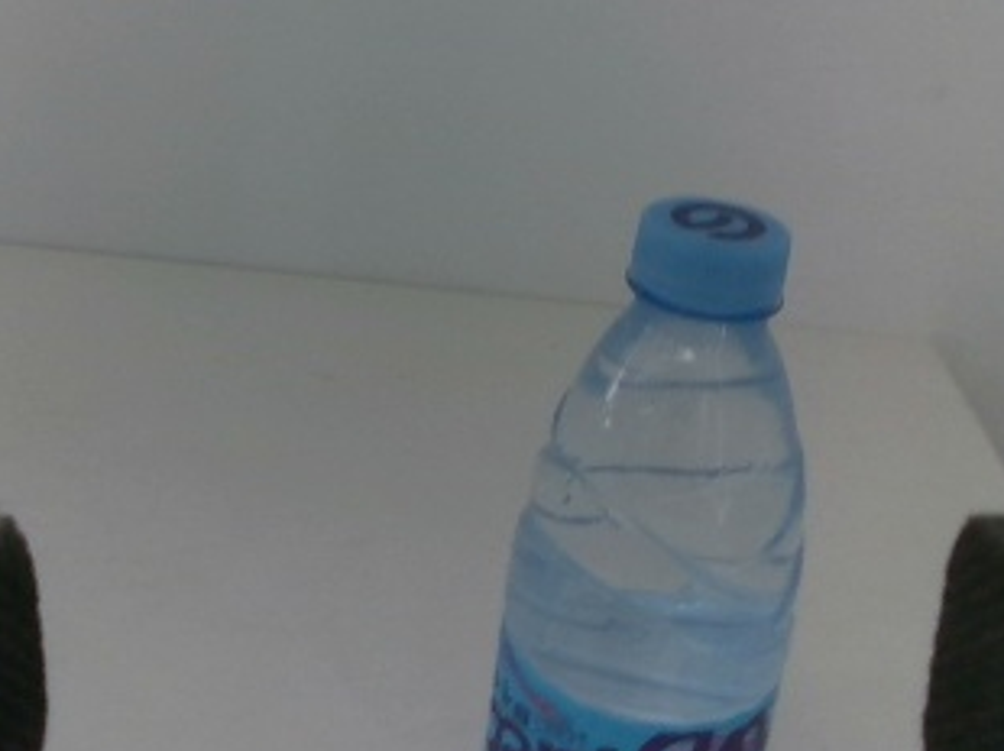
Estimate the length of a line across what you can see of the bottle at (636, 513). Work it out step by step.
Physical size ≈ 5.9 cm
Edge pixels: (529, 498), (802, 537)
Size in pixels = sqrt((802 - 529)^2 + (537 - 498)^2) = 276 px
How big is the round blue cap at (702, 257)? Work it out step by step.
Physical size ≈ 3.0 cm
Edge pixels: (636, 246), (786, 271)
Size in pixels = sqrt((786 - 636)^2 + (271 - 246)^2) = 152 px
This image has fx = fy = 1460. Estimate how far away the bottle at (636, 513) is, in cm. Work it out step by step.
Distance = focal length * physical size / size in pixels = 1460 * 5.9 / 276 = 31.2 cm
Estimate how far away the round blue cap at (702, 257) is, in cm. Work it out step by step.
Distance = focal length * physical size / size in pixels = 1460 * 3.0 / 152 = 28.8 cm
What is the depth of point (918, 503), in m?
0.53
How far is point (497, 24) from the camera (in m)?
0.62
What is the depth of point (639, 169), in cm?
63.8
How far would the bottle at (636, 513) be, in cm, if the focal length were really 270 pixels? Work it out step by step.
Distance = focal length * physical size / size in pixels = 270 * 5.9 / 276 = 5.8 cm
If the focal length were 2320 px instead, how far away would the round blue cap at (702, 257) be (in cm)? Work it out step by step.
Distance = focal length * physical size / size in pixels = 2320 * 3.0 / 152 = 45.8 cm
